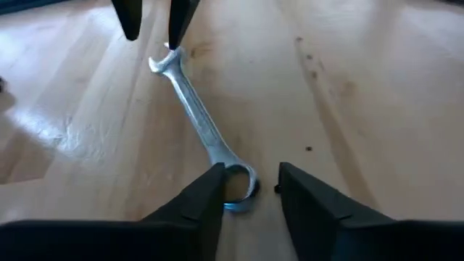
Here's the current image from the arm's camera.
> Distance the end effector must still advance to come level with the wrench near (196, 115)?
About 0.049 m.
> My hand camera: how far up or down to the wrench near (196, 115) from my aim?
Up: 0.014 m.
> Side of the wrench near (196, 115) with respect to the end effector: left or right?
Left.
